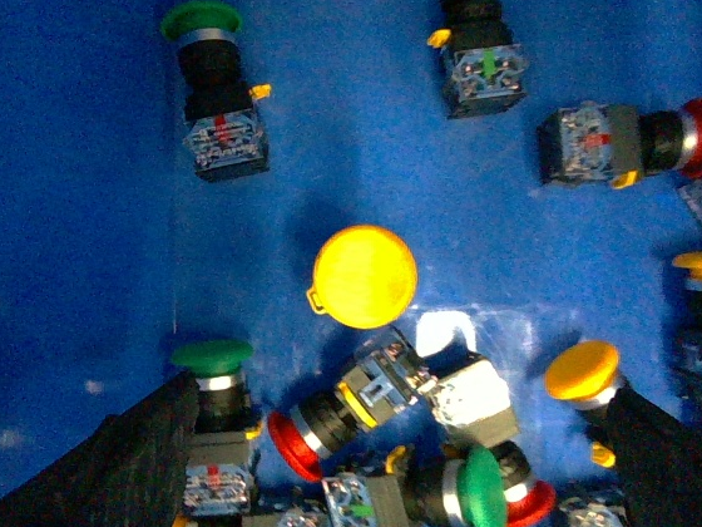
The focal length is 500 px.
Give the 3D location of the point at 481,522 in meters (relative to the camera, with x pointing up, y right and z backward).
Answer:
(-0.101, 0.051, -0.191)

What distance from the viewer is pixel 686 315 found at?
0.252m

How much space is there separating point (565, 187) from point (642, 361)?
3.83 inches

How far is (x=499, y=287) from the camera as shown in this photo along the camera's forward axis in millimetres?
253

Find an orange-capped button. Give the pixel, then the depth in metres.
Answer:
(582,372), 0.226 metres

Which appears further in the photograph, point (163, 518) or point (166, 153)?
point (166, 153)

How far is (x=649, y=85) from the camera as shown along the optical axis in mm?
258

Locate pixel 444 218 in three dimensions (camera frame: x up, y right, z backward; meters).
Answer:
(0.022, 0.047, -0.254)

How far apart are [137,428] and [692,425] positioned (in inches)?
10.75

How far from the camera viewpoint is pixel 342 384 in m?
0.218

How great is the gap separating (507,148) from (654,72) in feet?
0.287

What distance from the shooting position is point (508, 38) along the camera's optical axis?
0.764 ft

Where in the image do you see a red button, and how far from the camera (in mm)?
(331,422), 219 mm

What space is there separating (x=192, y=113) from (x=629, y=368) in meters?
0.247

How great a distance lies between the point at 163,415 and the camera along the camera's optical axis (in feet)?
0.273

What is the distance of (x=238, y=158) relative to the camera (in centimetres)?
22.7

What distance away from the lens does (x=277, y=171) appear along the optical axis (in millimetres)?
254

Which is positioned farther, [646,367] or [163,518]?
[646,367]

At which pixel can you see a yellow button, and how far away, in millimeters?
(365, 277), 181 millimeters
